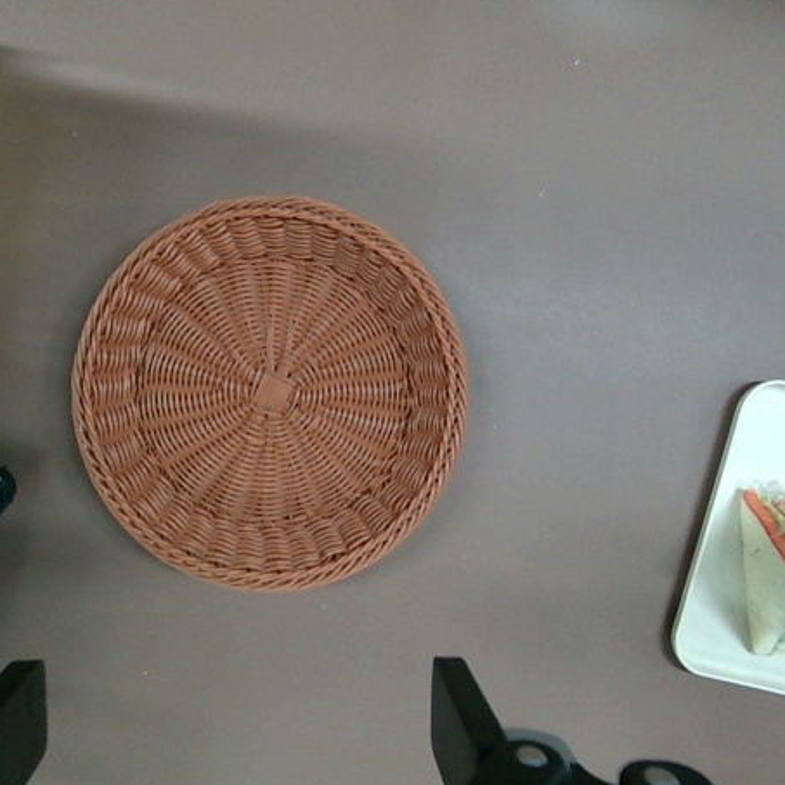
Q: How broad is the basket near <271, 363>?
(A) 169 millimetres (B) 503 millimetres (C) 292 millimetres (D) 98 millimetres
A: C
